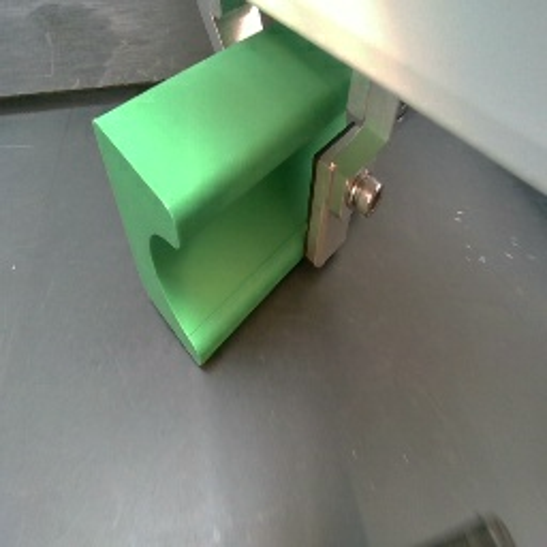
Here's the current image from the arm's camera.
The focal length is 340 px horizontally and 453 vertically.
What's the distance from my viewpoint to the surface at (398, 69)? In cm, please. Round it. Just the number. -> 7
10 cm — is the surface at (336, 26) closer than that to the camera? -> Yes.
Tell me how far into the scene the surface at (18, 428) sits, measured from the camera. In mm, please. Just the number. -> 109
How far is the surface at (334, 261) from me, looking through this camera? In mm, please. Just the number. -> 146
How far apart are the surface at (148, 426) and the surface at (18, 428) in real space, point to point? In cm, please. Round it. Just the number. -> 4
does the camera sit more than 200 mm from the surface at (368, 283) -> No.
